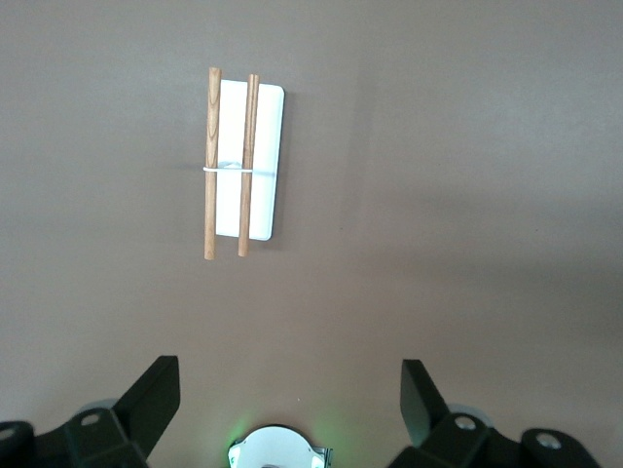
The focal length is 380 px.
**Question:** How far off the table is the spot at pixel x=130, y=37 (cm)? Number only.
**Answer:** 0.0

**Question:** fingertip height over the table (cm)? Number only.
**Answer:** 46.0

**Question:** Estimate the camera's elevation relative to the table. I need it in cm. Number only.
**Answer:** 60.2

